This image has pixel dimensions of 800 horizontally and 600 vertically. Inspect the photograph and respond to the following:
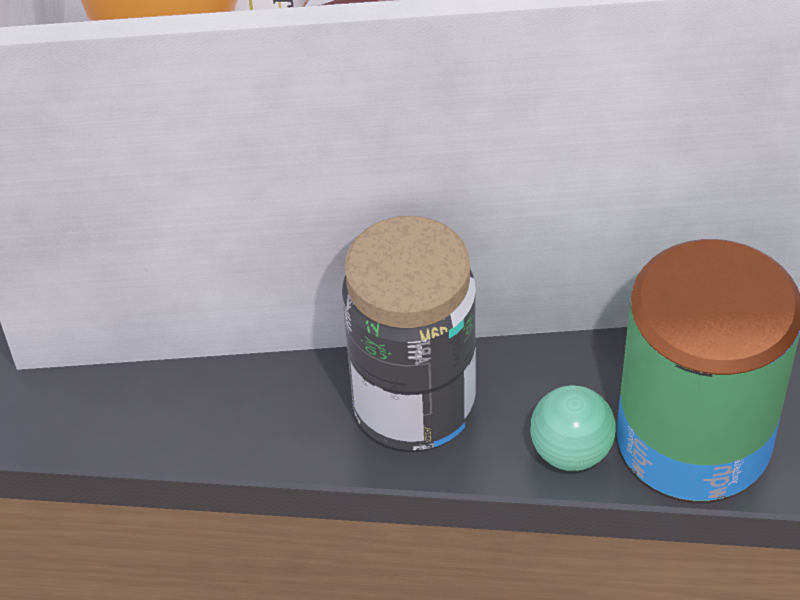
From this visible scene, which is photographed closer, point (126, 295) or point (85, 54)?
point (85, 54)

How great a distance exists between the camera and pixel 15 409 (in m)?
0.887

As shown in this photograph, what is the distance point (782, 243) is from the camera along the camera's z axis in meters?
0.861

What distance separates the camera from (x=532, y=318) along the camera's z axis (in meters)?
0.895

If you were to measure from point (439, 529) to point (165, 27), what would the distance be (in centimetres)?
125.9

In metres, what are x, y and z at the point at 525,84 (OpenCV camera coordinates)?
(0.053, -0.092, 0.765)

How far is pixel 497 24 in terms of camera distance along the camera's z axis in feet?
2.418

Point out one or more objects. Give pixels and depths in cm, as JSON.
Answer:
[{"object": "jar", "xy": [410, 332], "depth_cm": 78.8}, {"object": "can", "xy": [706, 368], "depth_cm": 75.7}]

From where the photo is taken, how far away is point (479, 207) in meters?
0.826

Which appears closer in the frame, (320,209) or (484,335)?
(320,209)

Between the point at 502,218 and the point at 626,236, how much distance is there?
62 mm

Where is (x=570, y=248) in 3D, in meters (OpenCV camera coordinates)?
(0.081, -0.024, 0.854)

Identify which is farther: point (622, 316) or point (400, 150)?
point (622, 316)

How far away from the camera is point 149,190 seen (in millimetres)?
803

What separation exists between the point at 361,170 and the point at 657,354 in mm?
155

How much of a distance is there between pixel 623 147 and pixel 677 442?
0.439 feet

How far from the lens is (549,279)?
87.1 cm

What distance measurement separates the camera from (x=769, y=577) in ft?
6.174
